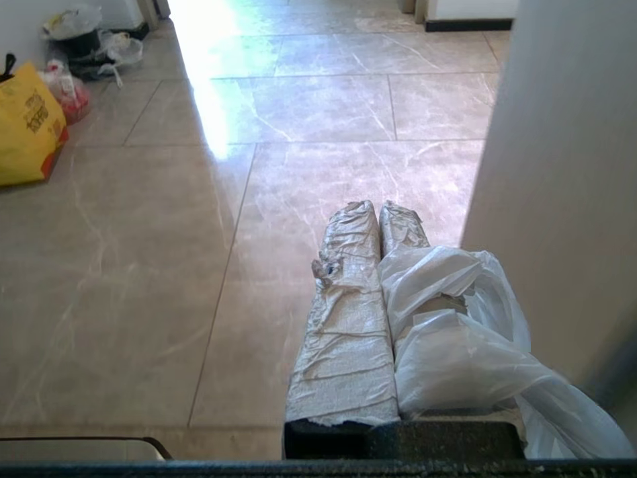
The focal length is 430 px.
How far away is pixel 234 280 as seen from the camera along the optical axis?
37.67 inches

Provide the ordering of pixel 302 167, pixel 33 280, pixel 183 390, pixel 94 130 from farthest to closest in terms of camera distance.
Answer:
pixel 94 130, pixel 302 167, pixel 33 280, pixel 183 390

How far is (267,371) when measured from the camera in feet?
2.634

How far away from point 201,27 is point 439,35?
1.043m

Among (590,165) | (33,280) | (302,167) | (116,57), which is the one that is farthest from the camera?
(116,57)

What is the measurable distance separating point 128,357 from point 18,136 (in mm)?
713

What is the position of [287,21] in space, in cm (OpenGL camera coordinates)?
(-14.0, 97.8, -195.4)

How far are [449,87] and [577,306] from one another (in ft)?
4.777

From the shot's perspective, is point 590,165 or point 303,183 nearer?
point 590,165

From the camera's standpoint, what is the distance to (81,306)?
0.932 m

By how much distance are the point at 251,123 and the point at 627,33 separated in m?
1.316

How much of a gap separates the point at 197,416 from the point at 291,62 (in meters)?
1.339

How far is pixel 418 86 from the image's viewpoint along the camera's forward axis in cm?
149.4

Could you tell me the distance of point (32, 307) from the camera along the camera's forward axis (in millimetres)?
940

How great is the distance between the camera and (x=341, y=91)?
1498 mm

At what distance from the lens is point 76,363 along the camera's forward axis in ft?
2.759

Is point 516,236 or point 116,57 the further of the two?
point 116,57

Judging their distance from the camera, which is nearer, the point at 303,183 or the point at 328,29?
the point at 303,183

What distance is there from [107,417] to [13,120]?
32.60 inches

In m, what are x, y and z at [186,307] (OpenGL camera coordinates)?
(-0.274, -0.142, -0.913)

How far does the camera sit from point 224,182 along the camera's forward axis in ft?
3.902

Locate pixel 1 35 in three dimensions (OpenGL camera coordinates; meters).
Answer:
(-0.973, 0.624, -1.372)

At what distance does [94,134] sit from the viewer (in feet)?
4.563
